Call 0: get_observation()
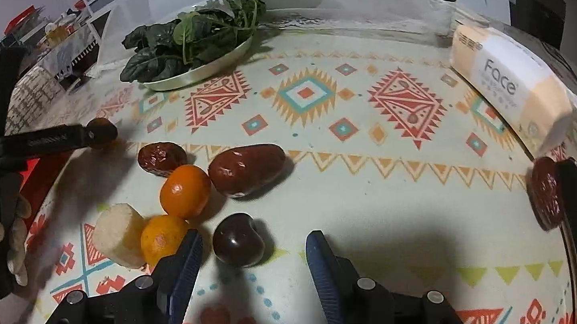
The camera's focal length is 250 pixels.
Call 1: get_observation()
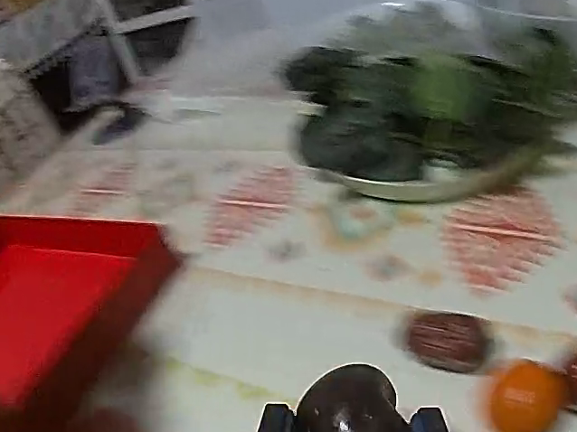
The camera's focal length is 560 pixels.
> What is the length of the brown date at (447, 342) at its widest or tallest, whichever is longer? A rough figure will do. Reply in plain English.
Looks like 0.04 m.
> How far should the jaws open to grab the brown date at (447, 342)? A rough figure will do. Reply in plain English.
Roughly 0.03 m.
